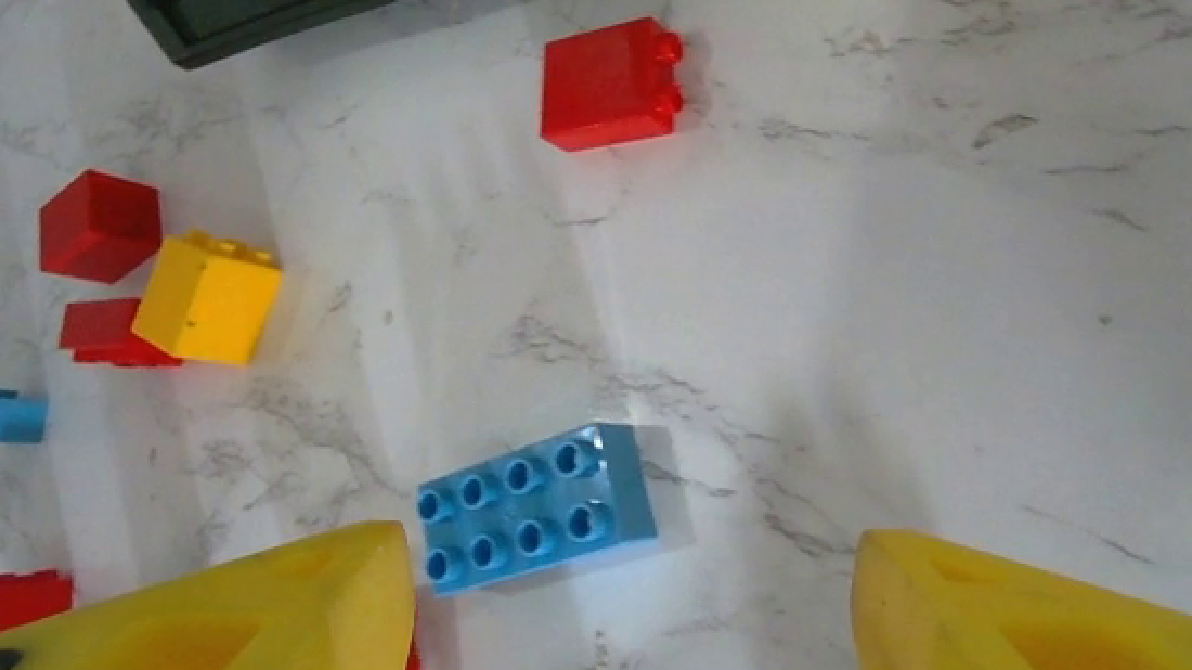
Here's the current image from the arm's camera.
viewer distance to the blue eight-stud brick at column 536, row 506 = 22.5 cm
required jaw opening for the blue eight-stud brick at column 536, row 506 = 3.1 cm
